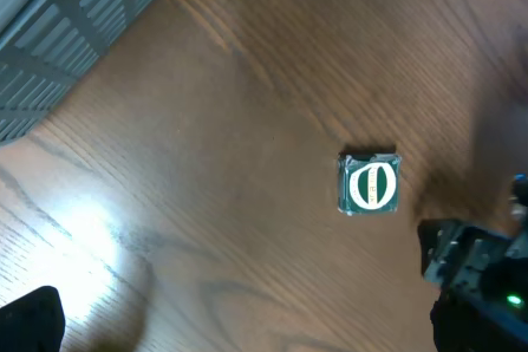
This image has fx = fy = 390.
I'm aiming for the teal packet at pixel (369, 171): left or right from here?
right
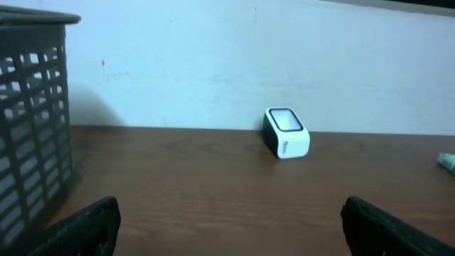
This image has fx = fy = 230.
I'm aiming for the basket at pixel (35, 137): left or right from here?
left
